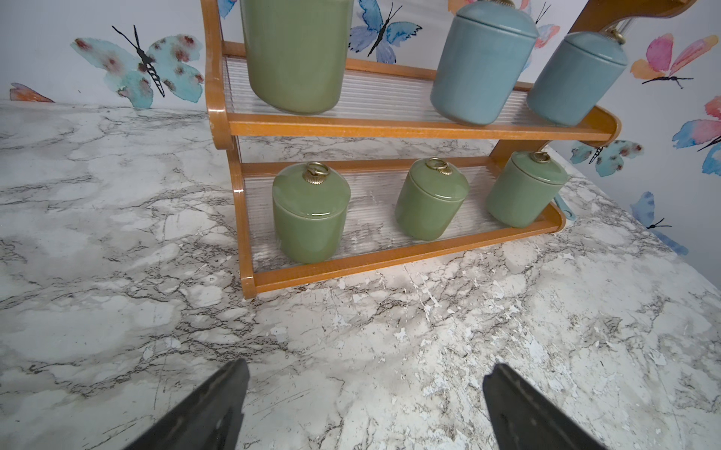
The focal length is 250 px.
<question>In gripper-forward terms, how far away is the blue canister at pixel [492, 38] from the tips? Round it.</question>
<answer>18 cm.</answer>
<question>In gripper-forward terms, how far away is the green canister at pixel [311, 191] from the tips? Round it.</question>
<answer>15 cm.</answer>
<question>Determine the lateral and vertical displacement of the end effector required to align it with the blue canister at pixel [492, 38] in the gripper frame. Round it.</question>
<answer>Right 10 cm and up 12 cm.</answer>
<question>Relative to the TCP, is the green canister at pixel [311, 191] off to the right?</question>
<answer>Nope.</answer>
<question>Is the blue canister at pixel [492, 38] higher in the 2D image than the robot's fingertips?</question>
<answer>Yep.</answer>
